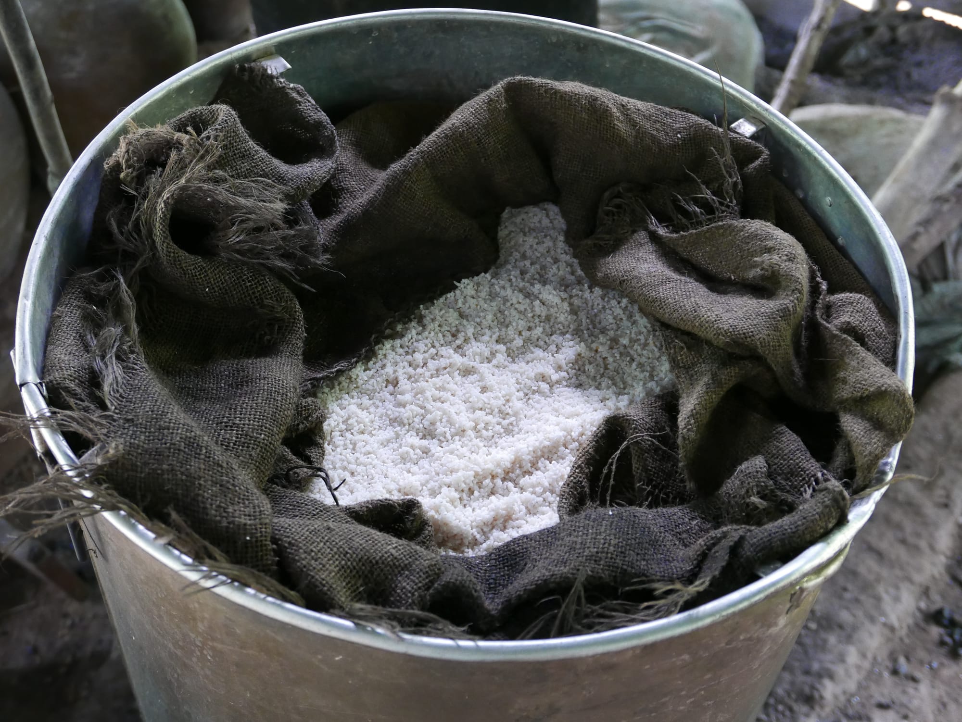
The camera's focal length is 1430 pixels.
What's the camera's distance to point (652, 558)? Answer in centimetres. Leave out the unit.
=> 73.8
Please report the distance between the lens and the metal bucket rim @ (470, 648). Answer in centimetres. Leave out the unit.
=> 66.0
Depth of the pile of white rice @ (492, 392) from the viewer? Answer in centimetres. Leave out the unit.
=> 90.0
The pile of white rice @ (492, 392) and point (715, 140): distance? Answer in centimetres. Leave out the unit.
=> 21.5
Compute the norm of the vector from point (482, 283) to the metal bucket rim @ (470, 648). Answer in centimetres. Leave out the unit.
=> 36.1
Work out how far point (715, 140) is from the camera's viewpoint. Answer in centimetres. Leave out the unit.
=> 91.4
How far would I have to move to get from point (207, 155) to point (652, 558) in a straight line? Answer in centimetres. Leave out the unit.
=> 35.3
